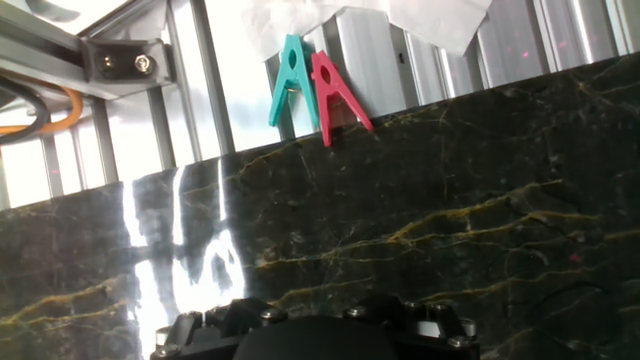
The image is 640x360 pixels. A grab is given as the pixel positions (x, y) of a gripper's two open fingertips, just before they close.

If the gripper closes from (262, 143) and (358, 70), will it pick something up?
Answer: Yes

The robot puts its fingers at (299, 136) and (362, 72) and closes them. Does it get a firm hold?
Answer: Yes

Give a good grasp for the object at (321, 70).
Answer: [[257, 139], [361, 75]]

